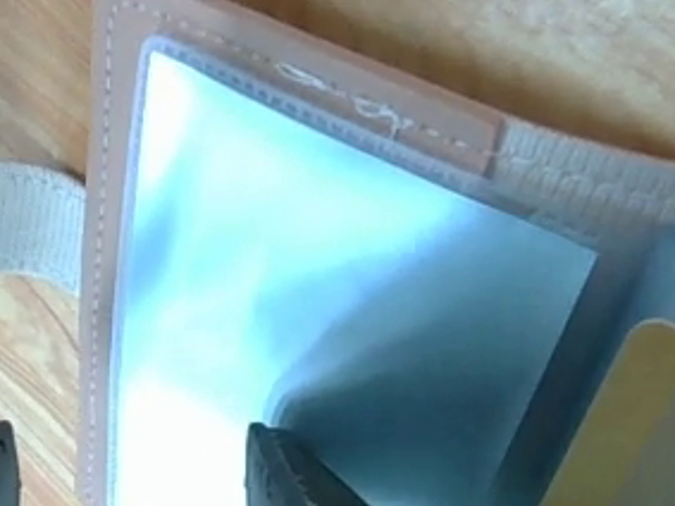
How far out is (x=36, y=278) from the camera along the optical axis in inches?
7.20

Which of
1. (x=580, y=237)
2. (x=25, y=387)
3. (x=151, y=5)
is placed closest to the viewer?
(x=580, y=237)

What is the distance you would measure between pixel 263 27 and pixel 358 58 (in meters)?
0.013

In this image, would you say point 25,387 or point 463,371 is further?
point 25,387

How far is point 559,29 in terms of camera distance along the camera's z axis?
11.3 centimetres

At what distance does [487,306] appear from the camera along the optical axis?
0.399ft

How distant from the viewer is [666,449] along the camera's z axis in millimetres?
105

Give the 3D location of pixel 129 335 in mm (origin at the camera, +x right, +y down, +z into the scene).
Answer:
(-33, 13, 161)

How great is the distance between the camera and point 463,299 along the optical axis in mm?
123

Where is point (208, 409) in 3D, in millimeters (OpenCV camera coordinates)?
(-20, 24, 156)

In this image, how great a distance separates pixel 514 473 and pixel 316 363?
0.097 ft

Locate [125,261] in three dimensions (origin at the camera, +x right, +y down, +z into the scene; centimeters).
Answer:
(-3.3, 0.1, 15.5)

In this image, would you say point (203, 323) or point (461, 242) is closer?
point (461, 242)

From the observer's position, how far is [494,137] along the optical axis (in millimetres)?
116

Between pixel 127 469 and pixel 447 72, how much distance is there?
91 mm

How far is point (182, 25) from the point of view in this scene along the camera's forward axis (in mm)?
133

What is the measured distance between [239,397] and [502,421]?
0.042 metres

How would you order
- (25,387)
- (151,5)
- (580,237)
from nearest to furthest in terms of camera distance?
(580,237) < (151,5) < (25,387)

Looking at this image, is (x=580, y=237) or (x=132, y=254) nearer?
(x=580, y=237)

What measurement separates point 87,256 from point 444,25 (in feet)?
0.227

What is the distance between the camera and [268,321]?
142mm

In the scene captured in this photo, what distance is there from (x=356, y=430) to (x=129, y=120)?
5.3cm

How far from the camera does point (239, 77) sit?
131 millimetres
